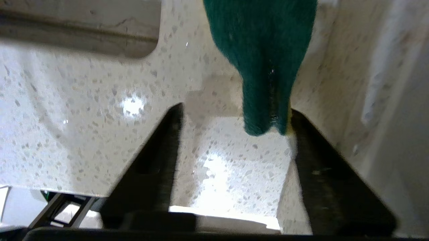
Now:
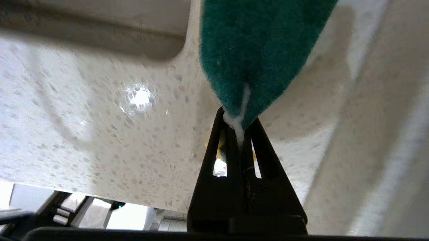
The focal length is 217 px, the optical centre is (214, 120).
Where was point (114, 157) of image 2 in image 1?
[97, 153]
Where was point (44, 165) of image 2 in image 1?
[28, 165]
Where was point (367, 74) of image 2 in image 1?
[326, 60]
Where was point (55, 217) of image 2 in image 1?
hidden
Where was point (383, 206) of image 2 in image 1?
hidden
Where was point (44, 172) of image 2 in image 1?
[29, 172]
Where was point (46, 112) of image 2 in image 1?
[28, 112]
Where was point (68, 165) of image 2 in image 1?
[52, 164]
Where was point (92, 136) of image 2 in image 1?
[74, 133]
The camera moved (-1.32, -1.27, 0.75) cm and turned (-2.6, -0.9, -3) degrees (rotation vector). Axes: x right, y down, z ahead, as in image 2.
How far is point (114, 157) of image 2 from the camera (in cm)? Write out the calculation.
Same point in image 1: (97, 153)
Lens distortion: small
With the camera's turn undone = (97, 153) rotated by (2.6, 0.9, 3) degrees = (101, 137)
Shift in y = 137 - 157 = -20 px
Pixels from centre = 137 - 120 = 17 px
Depth = (focal length × move down - pixels from centre × move ahead) / shift = (217 × (-1.27) - 17 × 0.75) / (-20) = (-275.59 - 12.75) / (-20) = -288.34 / (-20) = 14.4 cm
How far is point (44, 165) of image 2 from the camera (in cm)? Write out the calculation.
Same point in image 1: (28, 165)
Lens distortion: small
With the camera's turn undone = (28, 165) rotated by (2.6, 0.9, 3) degrees = (33, 145)
Shift in y = 145 - 165 = -20 px
Pixels from centre = 145 - 120 = 25 px
Depth = (focal length × move down - pixels from centre × move ahead) / shift = (217 × (-1.27) - 25 × 0.75) / (-20) = (-275.59 - 18.75) / (-20) = -294.34 / (-20) = 14.7 cm
